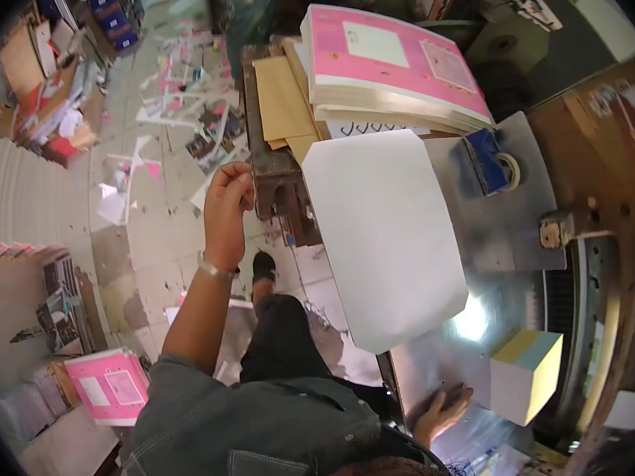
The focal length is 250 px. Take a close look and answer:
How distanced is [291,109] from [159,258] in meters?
0.953

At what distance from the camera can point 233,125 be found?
3.763ft

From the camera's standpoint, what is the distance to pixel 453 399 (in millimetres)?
383

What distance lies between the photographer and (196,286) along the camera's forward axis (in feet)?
1.009

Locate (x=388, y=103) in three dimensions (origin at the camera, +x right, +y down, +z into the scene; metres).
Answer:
(0.161, -0.309, 0.486)

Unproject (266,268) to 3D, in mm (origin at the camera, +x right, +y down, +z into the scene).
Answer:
(-235, 143, 1126)

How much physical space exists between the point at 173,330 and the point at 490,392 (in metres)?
0.724

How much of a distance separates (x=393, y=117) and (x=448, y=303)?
432 mm

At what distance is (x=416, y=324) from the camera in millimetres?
362

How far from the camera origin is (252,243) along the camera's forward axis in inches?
44.42

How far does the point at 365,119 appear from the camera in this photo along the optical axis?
20.04 inches

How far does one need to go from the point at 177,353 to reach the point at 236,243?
0.605 ft

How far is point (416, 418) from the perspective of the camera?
38.2cm

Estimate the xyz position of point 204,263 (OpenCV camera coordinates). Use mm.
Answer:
(-155, 34, 310)

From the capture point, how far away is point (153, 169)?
101.3cm

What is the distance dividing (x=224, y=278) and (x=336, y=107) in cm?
40.9

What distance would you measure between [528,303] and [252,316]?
45.81 inches

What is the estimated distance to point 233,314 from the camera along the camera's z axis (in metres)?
1.074
